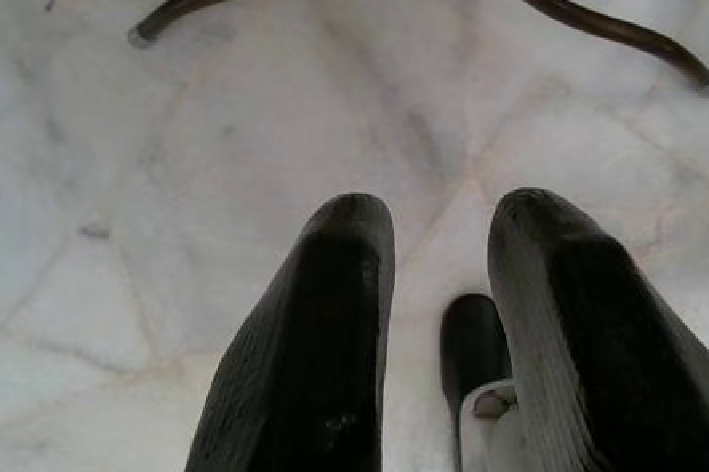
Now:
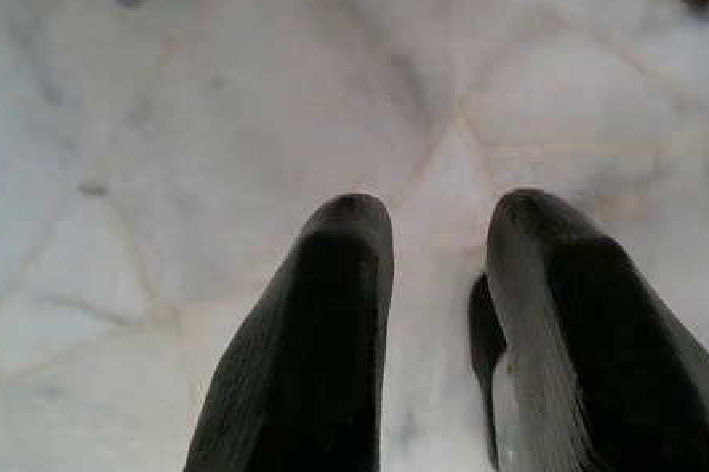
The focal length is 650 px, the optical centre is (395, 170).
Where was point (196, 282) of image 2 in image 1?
[200, 332]
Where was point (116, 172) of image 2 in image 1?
[120, 215]
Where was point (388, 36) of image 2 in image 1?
[403, 94]
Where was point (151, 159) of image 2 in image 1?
[158, 203]
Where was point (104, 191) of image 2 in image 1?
[106, 234]
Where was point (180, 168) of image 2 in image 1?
[188, 215]
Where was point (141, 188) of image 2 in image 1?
[147, 233]
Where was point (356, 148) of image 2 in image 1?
hidden
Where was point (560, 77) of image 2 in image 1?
[570, 143]
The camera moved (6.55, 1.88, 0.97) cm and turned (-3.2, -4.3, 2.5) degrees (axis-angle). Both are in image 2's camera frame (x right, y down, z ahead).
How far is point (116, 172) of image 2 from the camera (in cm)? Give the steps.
Same point in image 1: (120, 215)
Lens distortion: small
Without the rotation = (120, 215) rotated by (3.2, 4.3, -2.5) degrees = (178, 188)
Parallax in x = 178 - 116 = 62 px
Pixels from centre = 178 - 395 = -217 px
Depth = (focal length * move right - pixels from centre * move ahead) / parallax = (650 * 6.55 - (-217) * 0.97) / 62 = (4257.5 - (-210.49)) / 62 = 4467.99 / 62 = 72.1 cm
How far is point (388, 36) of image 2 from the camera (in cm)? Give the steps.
Same point in image 1: (403, 94)
Lens distortion: small
Without the rotation = (403, 94) rotated by (3.2, 4.3, -2.5) degrees = (448, 55)
Parallax in x = 448 - 388 = 60 px
Pixels from centre = 448 - 395 = 53 px
Depth = (focal length * move right - pixels from centre * move ahead) / parallax = (650 * 6.55 - 53 * 0.97) / 60 = (4257.5 - 51.41) / 60 = 4206.09 / 60 = 70.1 cm
